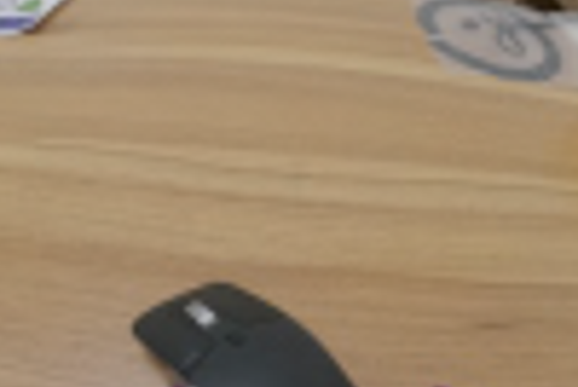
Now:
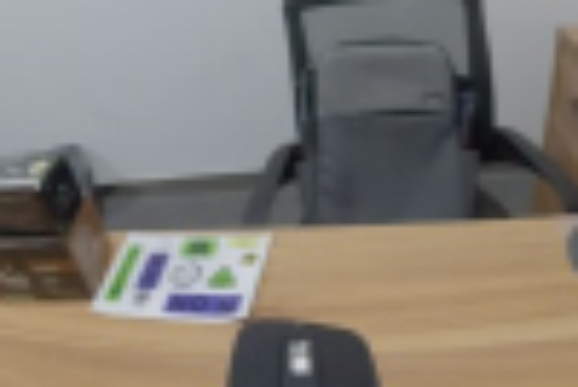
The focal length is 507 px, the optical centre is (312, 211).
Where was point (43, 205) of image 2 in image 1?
out of view
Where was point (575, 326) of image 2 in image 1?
[409, 68]
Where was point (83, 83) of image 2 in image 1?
out of view
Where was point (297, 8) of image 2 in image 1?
out of view
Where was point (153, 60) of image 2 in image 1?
out of view
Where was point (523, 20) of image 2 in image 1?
out of view
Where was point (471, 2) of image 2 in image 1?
out of view
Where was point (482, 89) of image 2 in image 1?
out of view
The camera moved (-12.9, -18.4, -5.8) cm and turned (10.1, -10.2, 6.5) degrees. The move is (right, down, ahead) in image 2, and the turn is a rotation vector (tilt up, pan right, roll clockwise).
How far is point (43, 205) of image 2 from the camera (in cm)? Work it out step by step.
In image 1: out of view, so can't triangulate
Depth ≈ 48.2 cm
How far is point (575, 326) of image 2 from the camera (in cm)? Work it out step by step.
In image 1: (409, 68)
Lens distortion: too large to triangulate
Depth ≈ 47.4 cm
